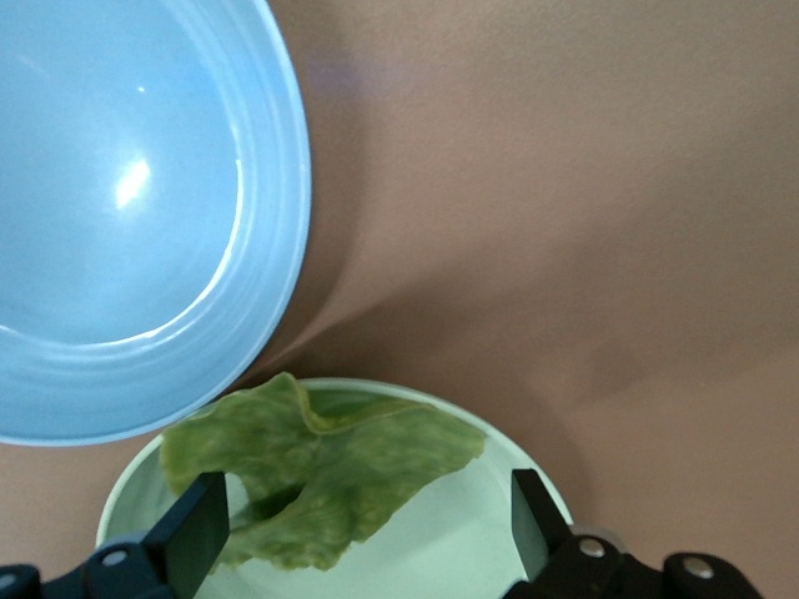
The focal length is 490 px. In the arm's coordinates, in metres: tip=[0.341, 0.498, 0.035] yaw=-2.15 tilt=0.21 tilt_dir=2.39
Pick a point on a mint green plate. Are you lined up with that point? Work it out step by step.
Mint green plate: pixel (462, 550)
Going straight down, the gripper lands at: (374, 447)
Error right in the image ≈ 0.037 m
Error up in the image ≈ -0.066 m
Image right, in the arm's axes = (cos(yaw), sin(yaw)) = (cos(-2.15), sin(-2.15)) = (-0.547, -0.837)
Image up, in the arm's axes = (-sin(yaw), cos(yaw)) = (0.837, -0.547)
Move = error right · image right + error up · image up = 0.037 · (-0.547, -0.837) + (-0.066) · (0.837, -0.547) = (-0.075, 0.005) m
Goal = tip + move = (0.341, 0.498) + (-0.075, 0.005) = (0.266, 0.503) m
Length of the move = √((-0.075)² + 0.005²) = 0.075 m
Lined up (within 0.02 m)? 0.075 ≥ 0.02, so no
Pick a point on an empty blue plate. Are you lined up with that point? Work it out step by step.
Empty blue plate: pixel (112, 211)
Going straight down, the gripper lands at: (374, 447)
Error right in the image ≈ -0.094 m
Error up in the image ≈ 0.085 m
Image right, in the arm's axes = (cos(yaw), sin(yaw)) = (cos(-2.15), sin(-2.15)) = (-0.547, -0.837)
Image up, in the arm's axes = (-sin(yaw), cos(yaw)) = (0.837, -0.547)
Move = error right · image right + error up · image up = -0.094 · (-0.547, -0.837) + 0.085 · (0.837, -0.547) = (0.123, 0.032) m
Goal = tip + move = (0.341, 0.498) + (0.123, 0.032) = (0.464, 0.530) m
Length of the move = √(0.123² + 0.032²) = 0.127 m
Lined up (within 0.02 m)? 0.127 ≥ 0.02, so no
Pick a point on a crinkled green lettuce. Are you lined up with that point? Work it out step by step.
Crinkled green lettuce: pixel (325, 481)
Going straight down, the gripper lands at: (374, 447)
Error right in the image ≈ -0.019 m
Error up in the image ≈ -0.015 m
Image right, in the arm's axes = (cos(yaw), sin(yaw)) = (cos(-2.15), sin(-2.15)) = (-0.547, -0.837)
Image up, in the arm's axes = (-sin(yaw), cos(yaw)) = (0.837, -0.547)
Move = error right · image right + error up · image up = -0.019 · (-0.547, -0.837) + (-0.015) · (0.837, -0.547) = (-0.002, 0.024) m
Goal = tip + move = (0.341, 0.498) + (-0.002, 0.024) = (0.339, 0.522) m
Length of the move = √((-0.002)² + 0.024²) = 0.024 m
Lined up (within 0.02 m)? 0.024 ≥ 0.02, so no
